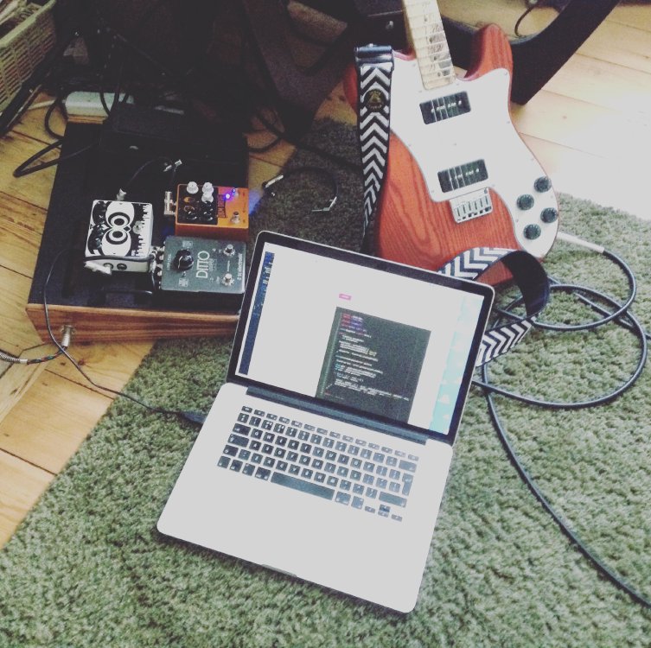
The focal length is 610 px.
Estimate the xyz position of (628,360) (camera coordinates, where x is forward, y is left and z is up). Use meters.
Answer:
(1.12, -0.55, -0.07)

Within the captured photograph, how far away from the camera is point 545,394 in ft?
3.54

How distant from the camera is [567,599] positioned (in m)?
0.91

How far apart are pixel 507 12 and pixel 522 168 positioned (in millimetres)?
766

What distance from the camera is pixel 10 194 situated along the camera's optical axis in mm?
1230

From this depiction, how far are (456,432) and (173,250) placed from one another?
0.55 m

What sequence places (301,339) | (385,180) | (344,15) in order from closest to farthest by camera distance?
(301,339)
(385,180)
(344,15)

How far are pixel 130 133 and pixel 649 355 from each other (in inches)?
41.8

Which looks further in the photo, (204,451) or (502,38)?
(502,38)

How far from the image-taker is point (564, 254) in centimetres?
123

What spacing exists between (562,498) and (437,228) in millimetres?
507

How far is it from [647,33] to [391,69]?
106 centimetres

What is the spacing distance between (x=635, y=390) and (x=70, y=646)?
3.26 feet

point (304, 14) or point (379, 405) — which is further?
point (304, 14)

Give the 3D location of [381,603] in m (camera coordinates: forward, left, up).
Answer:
(0.83, -0.08, -0.38)

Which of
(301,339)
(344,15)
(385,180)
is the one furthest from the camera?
(344,15)

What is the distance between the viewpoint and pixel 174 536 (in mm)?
863

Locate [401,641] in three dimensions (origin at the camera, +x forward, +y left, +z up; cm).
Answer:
(86, -11, -45)

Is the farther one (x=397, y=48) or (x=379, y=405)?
(x=397, y=48)

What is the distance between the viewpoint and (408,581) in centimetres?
83

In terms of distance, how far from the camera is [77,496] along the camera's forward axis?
0.94 meters

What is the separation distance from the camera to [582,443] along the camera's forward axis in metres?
1.03

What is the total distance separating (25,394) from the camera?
40.5 inches
